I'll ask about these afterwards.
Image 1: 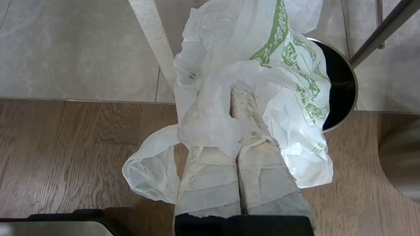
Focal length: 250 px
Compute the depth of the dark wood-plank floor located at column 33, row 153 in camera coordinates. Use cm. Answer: 75.6 centimetres
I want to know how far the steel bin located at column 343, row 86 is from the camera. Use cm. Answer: 52.0 centimetres
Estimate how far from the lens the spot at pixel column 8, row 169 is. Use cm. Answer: 74.4 centimetres
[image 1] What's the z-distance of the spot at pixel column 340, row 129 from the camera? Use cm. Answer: 76.2 centimetres
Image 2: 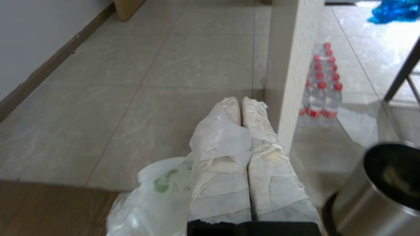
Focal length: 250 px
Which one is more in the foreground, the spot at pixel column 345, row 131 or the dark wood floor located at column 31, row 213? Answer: the dark wood floor located at column 31, row 213
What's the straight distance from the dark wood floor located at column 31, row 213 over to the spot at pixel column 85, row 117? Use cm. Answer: 47.8 centimetres
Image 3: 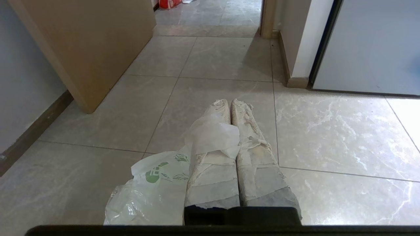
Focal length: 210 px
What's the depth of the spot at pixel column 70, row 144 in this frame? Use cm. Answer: 104.4 centimetres
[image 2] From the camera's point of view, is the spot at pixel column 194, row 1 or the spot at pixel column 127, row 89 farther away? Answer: the spot at pixel column 194, row 1
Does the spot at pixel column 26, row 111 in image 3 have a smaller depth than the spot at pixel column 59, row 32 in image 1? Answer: no
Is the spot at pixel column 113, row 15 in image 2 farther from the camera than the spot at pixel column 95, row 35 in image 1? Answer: yes
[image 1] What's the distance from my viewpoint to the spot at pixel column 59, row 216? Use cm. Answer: 48.7 centimetres
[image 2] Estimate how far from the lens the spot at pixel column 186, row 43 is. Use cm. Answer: 166.0 centimetres
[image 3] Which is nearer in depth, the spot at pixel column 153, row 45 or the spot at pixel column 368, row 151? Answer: the spot at pixel column 368, row 151
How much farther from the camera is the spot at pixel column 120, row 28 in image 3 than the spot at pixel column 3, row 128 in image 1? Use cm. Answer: 60.1 centimetres
